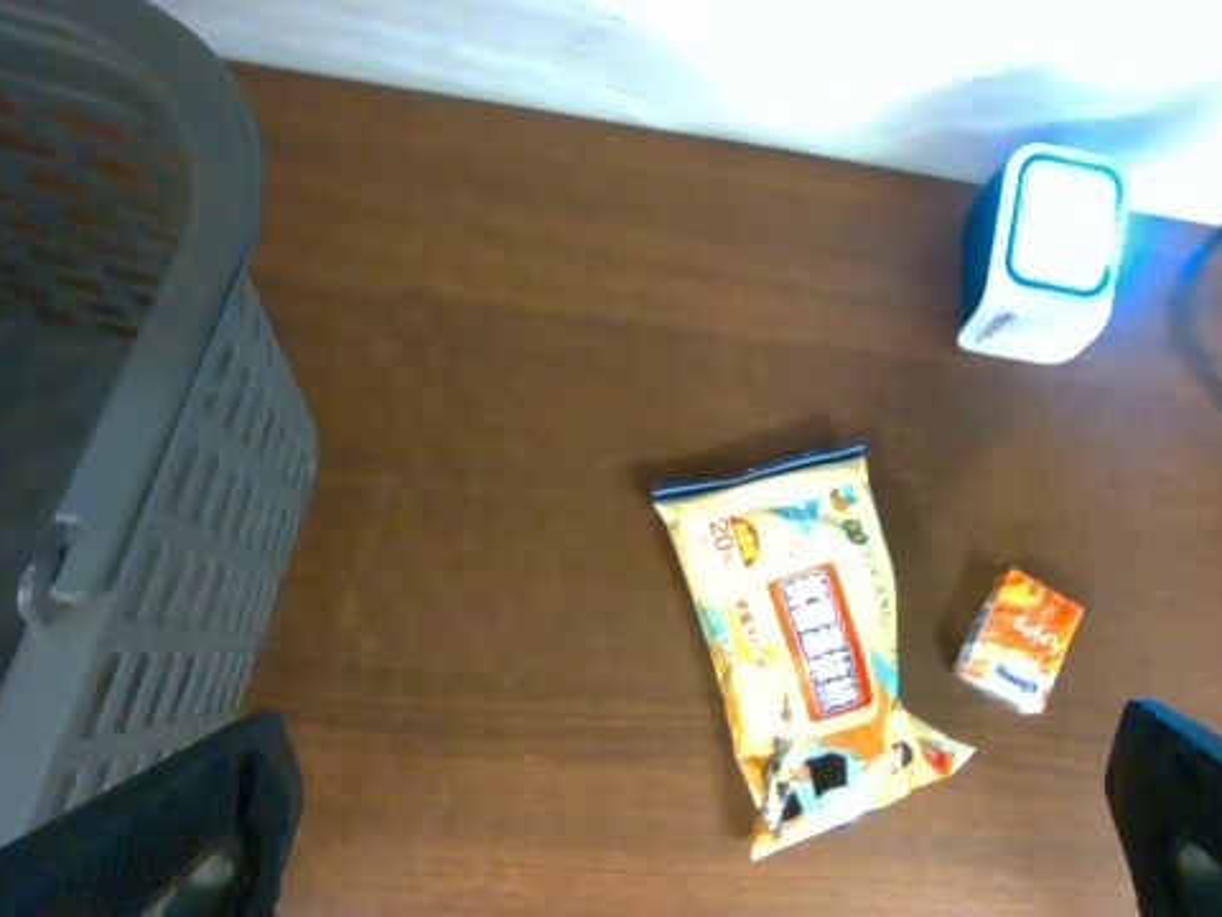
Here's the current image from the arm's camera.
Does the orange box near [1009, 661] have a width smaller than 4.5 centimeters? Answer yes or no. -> no
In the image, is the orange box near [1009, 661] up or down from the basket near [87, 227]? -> down
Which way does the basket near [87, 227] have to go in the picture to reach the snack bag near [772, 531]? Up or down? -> down
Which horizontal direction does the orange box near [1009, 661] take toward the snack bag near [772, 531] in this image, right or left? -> left
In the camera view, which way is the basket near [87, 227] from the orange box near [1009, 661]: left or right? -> left
